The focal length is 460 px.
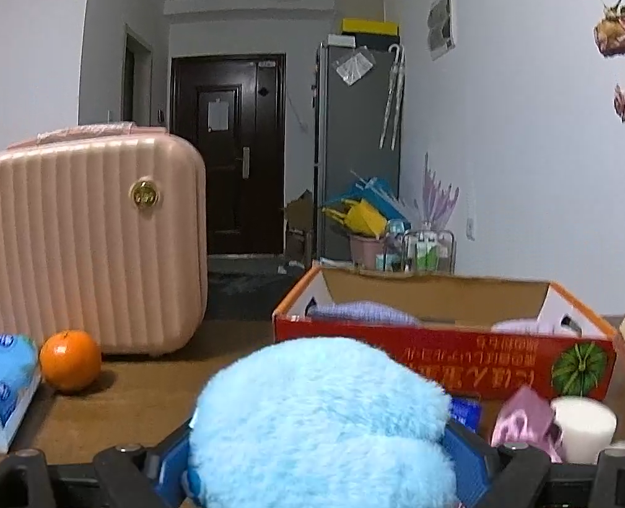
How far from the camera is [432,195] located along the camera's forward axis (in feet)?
8.001

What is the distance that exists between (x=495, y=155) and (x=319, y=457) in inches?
70.38

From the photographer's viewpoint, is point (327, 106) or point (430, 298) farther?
point (327, 106)

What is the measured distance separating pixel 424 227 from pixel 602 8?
5.212 feet

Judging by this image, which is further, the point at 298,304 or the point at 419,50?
the point at 419,50

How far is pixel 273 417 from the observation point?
0.390 feet

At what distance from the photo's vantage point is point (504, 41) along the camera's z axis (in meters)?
1.536

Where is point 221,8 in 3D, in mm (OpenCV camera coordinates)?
(-916, -2497, 4165)

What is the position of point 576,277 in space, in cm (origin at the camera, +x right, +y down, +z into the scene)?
(74.3, 4.9, 116.0)

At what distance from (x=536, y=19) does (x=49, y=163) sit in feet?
4.960

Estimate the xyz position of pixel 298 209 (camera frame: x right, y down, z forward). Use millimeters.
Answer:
(-139, -441, 4531)

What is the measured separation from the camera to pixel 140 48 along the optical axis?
3596 mm

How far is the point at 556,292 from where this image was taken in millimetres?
551

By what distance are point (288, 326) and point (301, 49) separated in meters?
4.680

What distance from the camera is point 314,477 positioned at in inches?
4.12

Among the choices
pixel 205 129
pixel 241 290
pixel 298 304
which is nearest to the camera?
pixel 298 304

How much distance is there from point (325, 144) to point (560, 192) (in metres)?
1.962

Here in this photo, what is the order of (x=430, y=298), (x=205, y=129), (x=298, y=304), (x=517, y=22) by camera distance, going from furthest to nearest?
(x=205, y=129) → (x=517, y=22) → (x=430, y=298) → (x=298, y=304)

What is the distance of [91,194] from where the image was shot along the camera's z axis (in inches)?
16.93

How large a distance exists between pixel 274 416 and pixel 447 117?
2290 millimetres

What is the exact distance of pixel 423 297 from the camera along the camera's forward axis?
2.013ft

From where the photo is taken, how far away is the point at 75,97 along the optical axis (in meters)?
2.371

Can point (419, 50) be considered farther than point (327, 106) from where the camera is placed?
No
